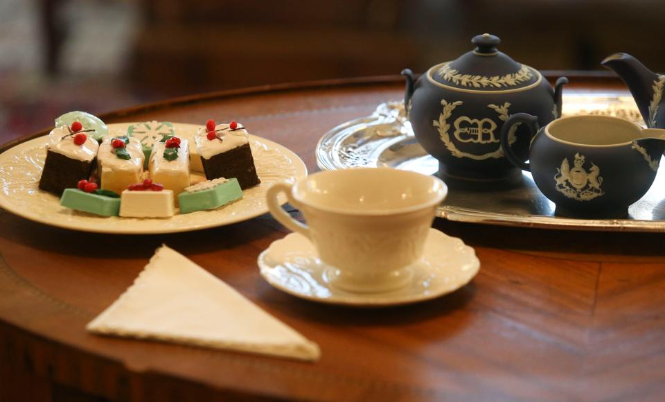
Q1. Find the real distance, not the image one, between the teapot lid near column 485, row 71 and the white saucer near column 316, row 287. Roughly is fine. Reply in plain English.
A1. Somewhere around 11 in.

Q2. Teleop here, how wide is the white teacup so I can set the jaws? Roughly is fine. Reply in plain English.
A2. 4 in or so.

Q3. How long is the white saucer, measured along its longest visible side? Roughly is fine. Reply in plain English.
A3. I'd put the white saucer at 6 in.

